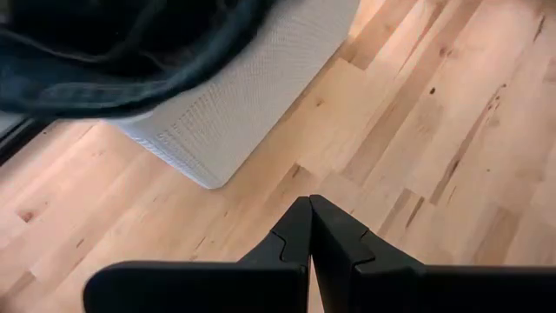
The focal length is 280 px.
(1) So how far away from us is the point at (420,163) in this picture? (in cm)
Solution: 37.7cm.
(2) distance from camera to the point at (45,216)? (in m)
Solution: 0.354m or so.
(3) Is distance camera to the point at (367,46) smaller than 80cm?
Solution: Yep
